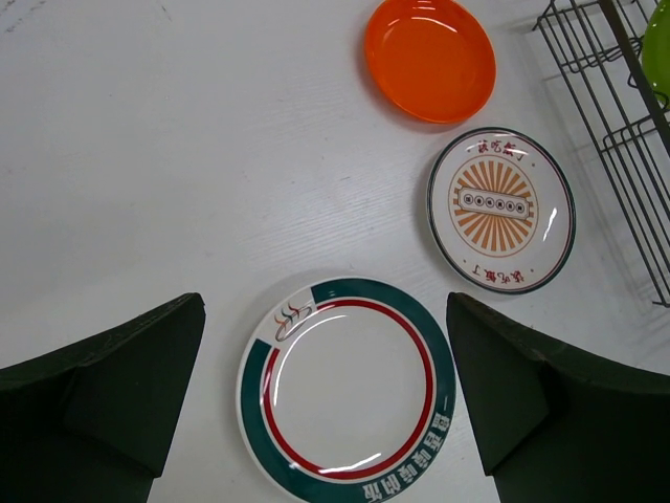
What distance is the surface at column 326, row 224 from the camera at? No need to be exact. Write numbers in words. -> Thirty-nine centimetres.
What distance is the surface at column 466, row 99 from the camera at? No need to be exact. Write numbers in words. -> Forty-four centimetres.
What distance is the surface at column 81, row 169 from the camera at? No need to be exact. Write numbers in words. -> Thirty-five centimetres.
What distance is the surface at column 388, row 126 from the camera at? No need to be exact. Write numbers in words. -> Forty-two centimetres.
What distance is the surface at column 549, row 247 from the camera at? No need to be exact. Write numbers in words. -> Forty-five centimetres.
